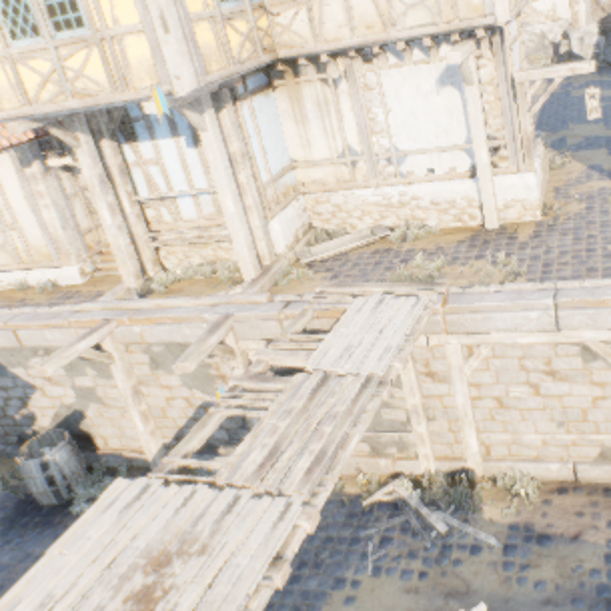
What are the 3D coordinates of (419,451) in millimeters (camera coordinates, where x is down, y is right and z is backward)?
(2517, 2092, -11611)

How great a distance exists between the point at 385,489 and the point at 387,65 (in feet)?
25.8

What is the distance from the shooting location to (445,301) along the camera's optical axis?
1010cm

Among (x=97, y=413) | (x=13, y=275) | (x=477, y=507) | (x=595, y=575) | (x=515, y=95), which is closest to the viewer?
(x=595, y=575)

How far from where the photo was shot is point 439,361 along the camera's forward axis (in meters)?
10.6

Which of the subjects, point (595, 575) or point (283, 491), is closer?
point (283, 491)

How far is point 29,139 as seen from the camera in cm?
1359

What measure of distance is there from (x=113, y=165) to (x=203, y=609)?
9.32m

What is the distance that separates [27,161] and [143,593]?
10544 millimetres

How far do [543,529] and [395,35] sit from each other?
8753 millimetres

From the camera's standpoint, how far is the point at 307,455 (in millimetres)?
7681

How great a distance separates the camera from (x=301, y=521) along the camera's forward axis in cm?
692

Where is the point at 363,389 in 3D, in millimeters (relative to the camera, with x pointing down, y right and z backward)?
(1028, 800, -8415)

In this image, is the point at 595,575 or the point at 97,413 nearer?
the point at 595,575

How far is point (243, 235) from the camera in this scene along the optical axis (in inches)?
483

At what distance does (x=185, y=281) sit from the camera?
14.1m

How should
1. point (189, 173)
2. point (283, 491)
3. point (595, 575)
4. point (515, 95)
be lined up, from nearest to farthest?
1. point (283, 491)
2. point (595, 575)
3. point (515, 95)
4. point (189, 173)

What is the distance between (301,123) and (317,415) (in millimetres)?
7381

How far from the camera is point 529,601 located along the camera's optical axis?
920 cm

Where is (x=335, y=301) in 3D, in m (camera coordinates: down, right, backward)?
(-0.12, 0.58, -11.05)

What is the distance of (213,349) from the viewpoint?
1125cm

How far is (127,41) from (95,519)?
6.60 meters
